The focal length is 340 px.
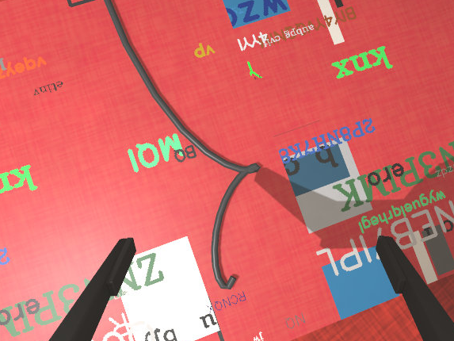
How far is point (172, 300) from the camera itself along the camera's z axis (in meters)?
0.238

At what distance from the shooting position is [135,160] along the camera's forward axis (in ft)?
0.813

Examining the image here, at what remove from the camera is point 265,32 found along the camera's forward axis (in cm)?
25.6

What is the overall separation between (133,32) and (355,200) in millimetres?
205

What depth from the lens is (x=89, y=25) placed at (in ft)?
0.848

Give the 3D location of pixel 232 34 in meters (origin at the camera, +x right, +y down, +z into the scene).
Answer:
(0.004, -0.102, 0.256)

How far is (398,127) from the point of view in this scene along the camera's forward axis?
246 mm

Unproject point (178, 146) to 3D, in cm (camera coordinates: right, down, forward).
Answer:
(-3.4, -1.7, 24.8)

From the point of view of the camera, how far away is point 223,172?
246 millimetres

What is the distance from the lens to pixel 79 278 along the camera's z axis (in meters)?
0.240

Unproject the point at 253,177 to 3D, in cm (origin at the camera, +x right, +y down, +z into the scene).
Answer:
(2.0, 0.5, 24.5)

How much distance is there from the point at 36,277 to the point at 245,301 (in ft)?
0.472

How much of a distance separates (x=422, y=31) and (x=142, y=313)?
0.296 meters

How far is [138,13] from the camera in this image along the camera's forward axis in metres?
0.259

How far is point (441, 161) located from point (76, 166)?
10.56 inches

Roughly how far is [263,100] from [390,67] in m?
0.102

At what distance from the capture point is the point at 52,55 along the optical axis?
0.257 meters
